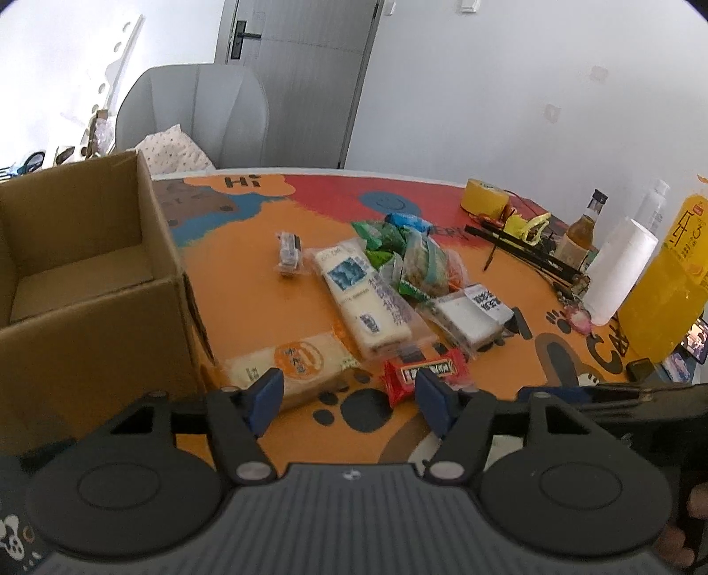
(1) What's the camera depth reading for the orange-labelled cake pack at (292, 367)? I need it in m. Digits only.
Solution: 0.191
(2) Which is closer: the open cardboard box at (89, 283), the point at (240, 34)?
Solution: open cardboard box at (89, 283)
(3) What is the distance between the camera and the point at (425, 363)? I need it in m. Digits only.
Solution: 0.222
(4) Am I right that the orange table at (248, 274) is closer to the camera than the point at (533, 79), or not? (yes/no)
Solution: yes
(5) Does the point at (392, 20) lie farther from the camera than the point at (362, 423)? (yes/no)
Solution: yes
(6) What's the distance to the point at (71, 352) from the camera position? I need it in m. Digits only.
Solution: 0.102
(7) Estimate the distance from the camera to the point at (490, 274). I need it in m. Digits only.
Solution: 0.380
